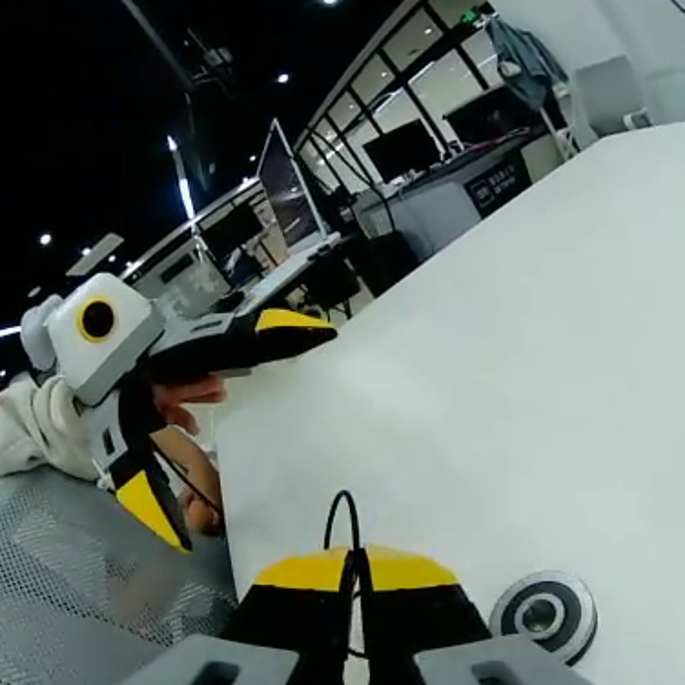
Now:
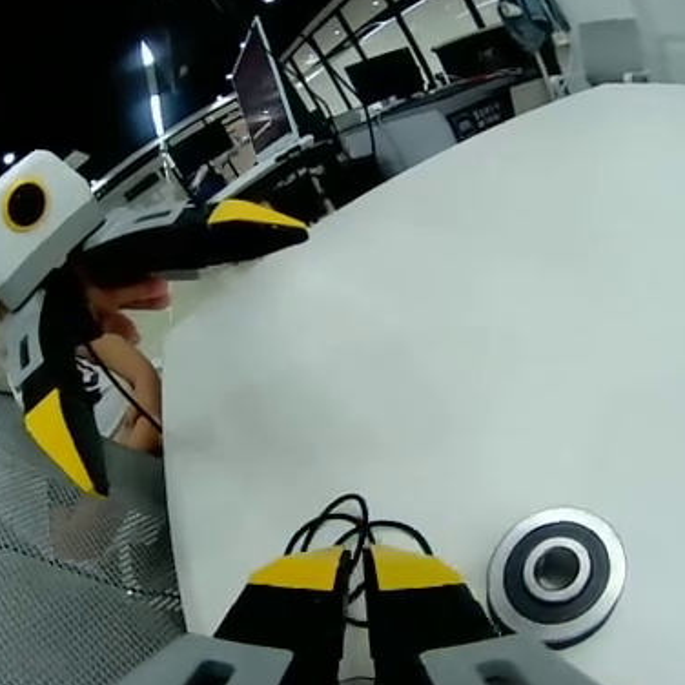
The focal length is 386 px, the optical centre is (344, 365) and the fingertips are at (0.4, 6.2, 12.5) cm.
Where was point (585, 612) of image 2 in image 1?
[562, 645]
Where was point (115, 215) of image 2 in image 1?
[172, 325]
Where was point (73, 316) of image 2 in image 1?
[145, 410]
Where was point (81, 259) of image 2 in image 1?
[147, 363]
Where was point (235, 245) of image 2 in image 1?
[280, 346]
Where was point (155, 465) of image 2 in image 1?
[214, 543]
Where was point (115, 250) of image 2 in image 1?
[176, 354]
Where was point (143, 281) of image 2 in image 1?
[202, 379]
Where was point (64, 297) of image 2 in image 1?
[137, 396]
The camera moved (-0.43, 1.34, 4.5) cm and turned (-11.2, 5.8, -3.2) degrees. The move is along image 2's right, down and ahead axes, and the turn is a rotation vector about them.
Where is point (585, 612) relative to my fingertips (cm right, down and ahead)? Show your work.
Match in image 1: (562, 645)
Lens distortion: significant, but it mostly cancels in the depth
Without the rotation = (562, 645) rotated by (11.2, -5.8, 3.2) degrees = (482, 542)
Disparity in x = 482 - 585 = -103 px
Pixels from centre = 482 - 344 = 138 px
Depth = (focal length * move right - pixels from centre * move ahead) / disparity = (386 * (-0.43) - 138 * 4.5) / (-103) = (-165.98 - 621) / (-103) = -786.98 / (-103) = 7.6 cm
Right of the camera ~ 6.8 cm
Down from the camera ~ 7.0 cm
Offset = (right, down, depth) - fingertips = (6.8, 7.0, 7.6) - (0.4, 6.2, 12.5) = (6.4, 0.8, -4.9) cm
Would the fingertips close on that exact spot? no
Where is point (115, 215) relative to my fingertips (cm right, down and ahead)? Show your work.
Match in image 1: (172, 325)
Lens distortion: too large to triangulate
Estimated depth ~ 18.4 cm
Right of the camera ~ -13.3 cm
Down from the camera ~ -8.7 cm
Offset = (right, down, depth) - fingertips = (-13.3, -8.7, 18.4) - (0.4, 6.2, 12.5) = (-13.7, -14.9, 5.9) cm
Would the fingertips close on that exact spot? no
